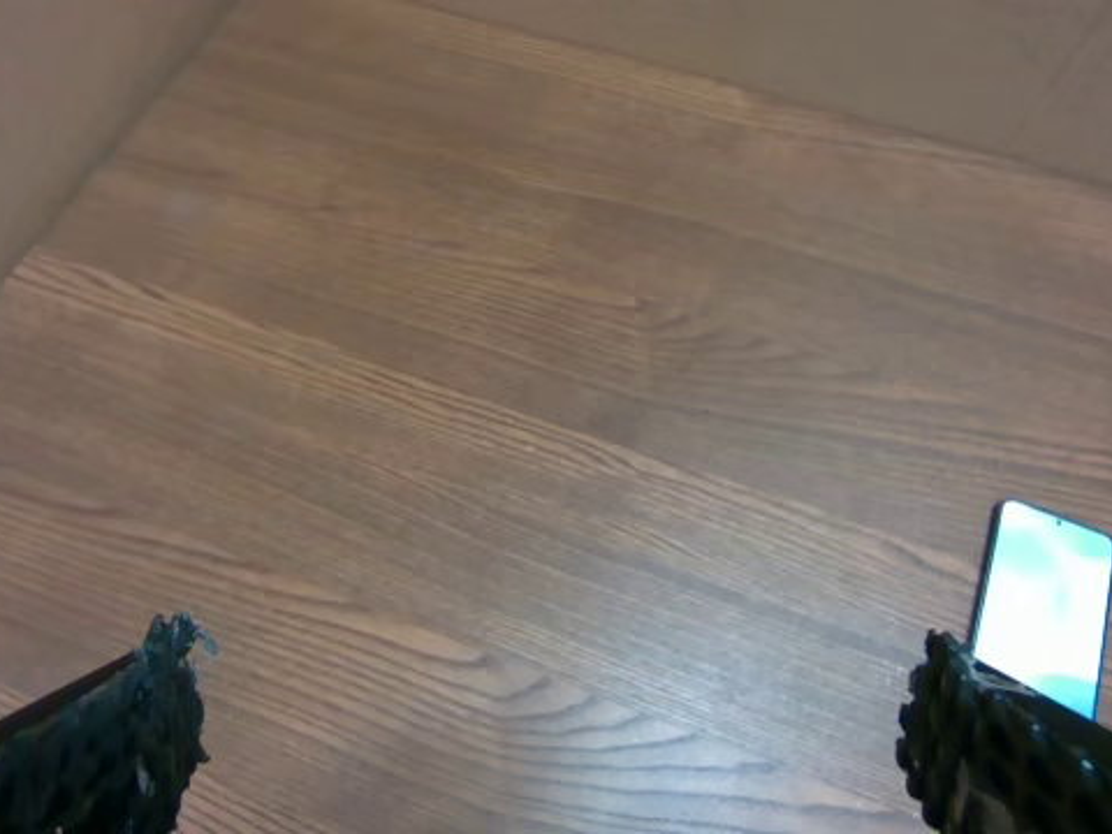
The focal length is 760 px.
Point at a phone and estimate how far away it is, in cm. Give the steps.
Pixel: (1052, 557)
Edge pixels: (980, 597), (1108, 619)
Apparent span = √((1108 − 980)² + (619 − 597)²) = 130 px
Physical span ≈ 7.9 cm
Distance = focal length × physical span ÷ apparent span = 760 × 7.9 ÷ 130 = 46.2 cm
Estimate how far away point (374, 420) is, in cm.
53.3
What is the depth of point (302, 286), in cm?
58.2
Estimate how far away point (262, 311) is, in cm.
57.2
